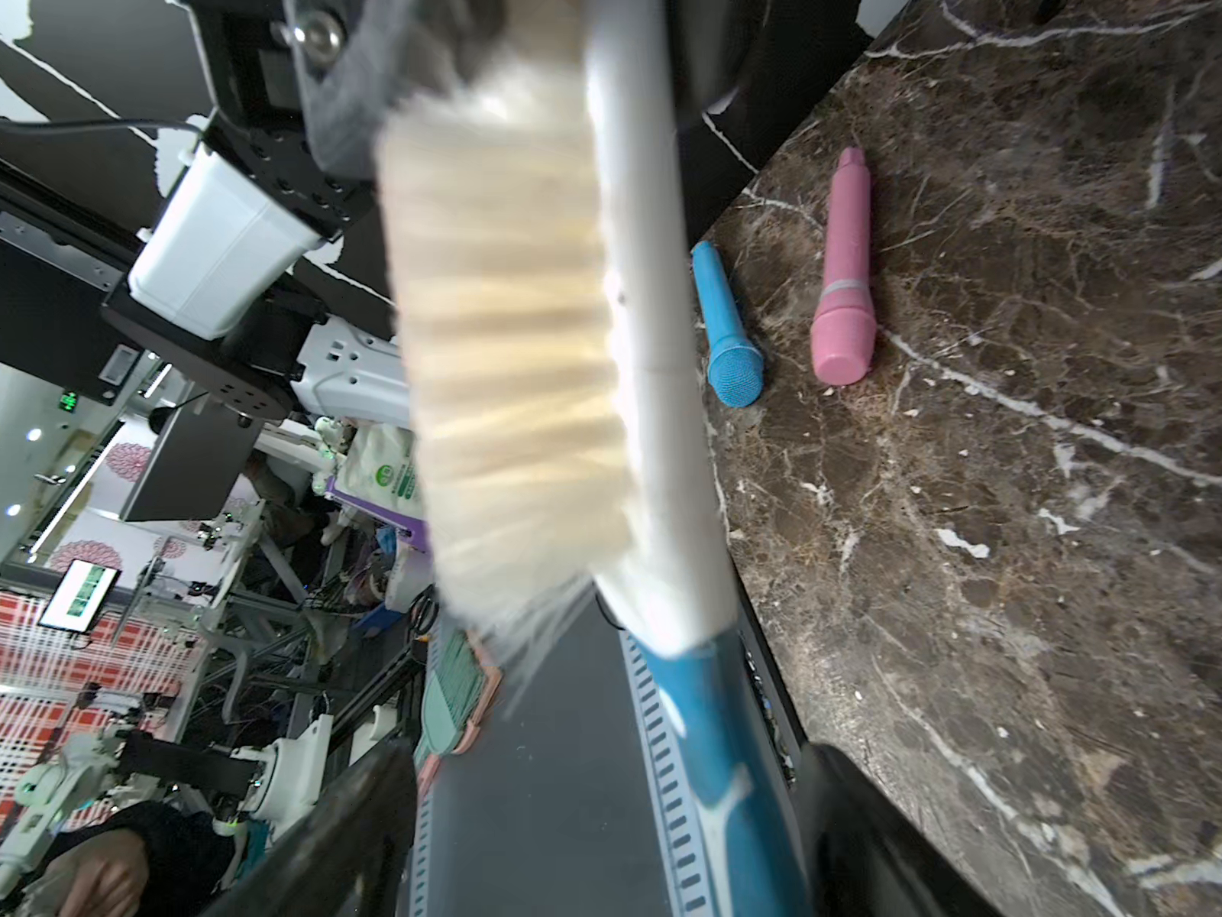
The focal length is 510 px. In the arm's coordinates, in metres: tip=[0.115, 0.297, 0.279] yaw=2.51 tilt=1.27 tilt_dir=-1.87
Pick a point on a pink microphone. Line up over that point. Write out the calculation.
Pink microphone: at (842, 279)
Spot straight below the gripper: (1018, 855)
Offset right in the picture ≈ 0.039 m (as if seen from straight overhead; perspective puts the point's pixel left of the landing spot)
Offset up in the picture ≈ 0.341 m
Picture right, in the arm's axes = (cos(yaw), sin(yaw)) = (cos(2.51), sin(2.51)) = (-0.807, 0.590)
Picture up, in the arm's axes = (-sin(yaw), cos(yaw)) = (-0.590, -0.807)
Move = offset right × picture right + offset up × picture up = 0.039 × (-0.807, 0.590) + 0.341 × (-0.590, -0.807) = (-0.233, -0.252) m
Target = tip + move = (0.115, 0.297) + (-0.233, -0.252) = (-0.118, 0.045) m
Length of the move = √((-0.233)² + (-0.252)²) = 0.343 m
Lined up before moving (within 0.02 m)? 0.343 ≥ 0.02, so no
